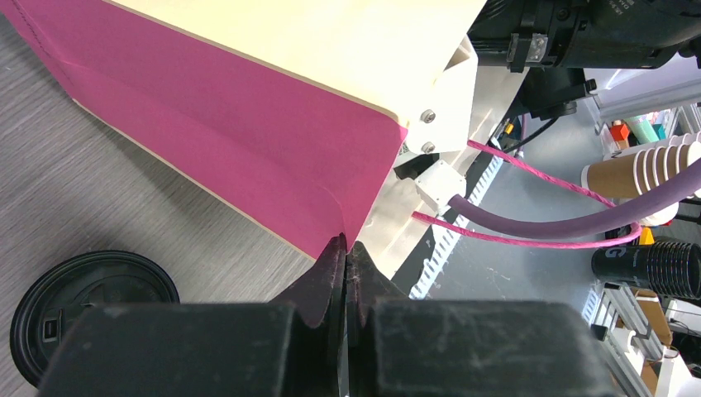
(1) Depth to the surface at <41, 296>, please. Give it in inches.
Solution: It's 8.9 inches away.
(2) Judge whether the surface at <164, 294> lies more than 15 inches away from the camera.
Solution: No
(3) Please report the distance between the lens and the surface at <28, 208>. Give it in inches.
Solution: 9.9 inches from the camera.
(4) Tell me if the surface at <486, 25> is nearer to the camera than 5 inches.
Solution: No
(5) Measure the surface at <28, 208> to the surface at <356, 126>, straight line. Give it in inches.
Solution: approx 10.9 inches
(6) need distance the surface at <41, 296> to the surface at <103, 258>
Give it in inches.
Solution: ~1.5 inches
(7) Estimate the true distance between the surface at <164, 294> and the surface at <486, 25>. Give it in inches.
Solution: They're about 10.7 inches apart.
(8) hey which is further back, the surface at <103, 258> or the surface at <288, 35>
Solution: That would be the surface at <103, 258>.
